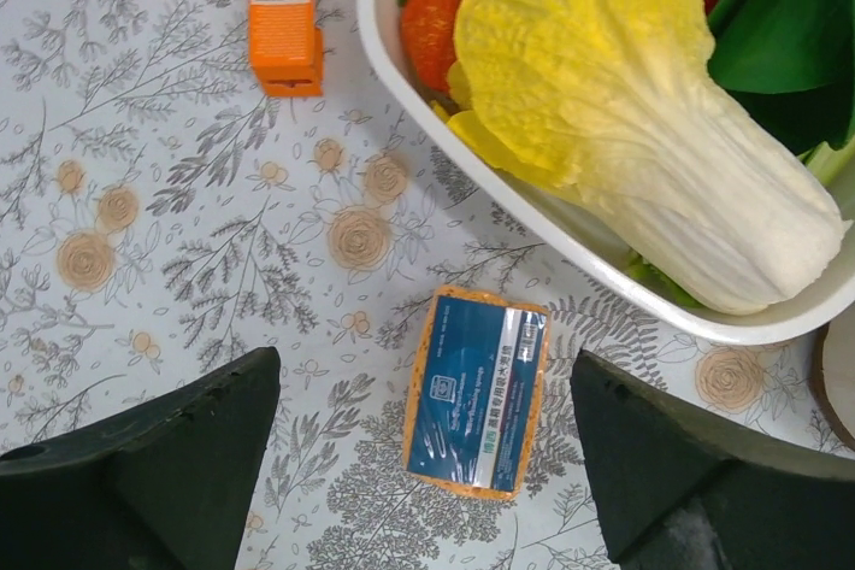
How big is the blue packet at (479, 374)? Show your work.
Actual size ~ 11.1 cm
Edges: (456, 492), (495, 294)
Size in the image = sqrt((495 - 456)**2 + (492 - 294)**2) = 202 px
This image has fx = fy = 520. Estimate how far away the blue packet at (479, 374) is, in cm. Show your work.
Distance from the camera = focal length * actual size / size in the image = 520 * 11.1 / 202 = 28.6 cm
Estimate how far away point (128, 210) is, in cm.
33.3
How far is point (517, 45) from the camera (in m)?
0.224
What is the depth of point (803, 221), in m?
0.210
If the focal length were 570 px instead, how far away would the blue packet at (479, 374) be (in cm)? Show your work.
Distance from the camera = focal length * actual size / size in the image = 570 * 11.1 / 202 = 31.3 cm
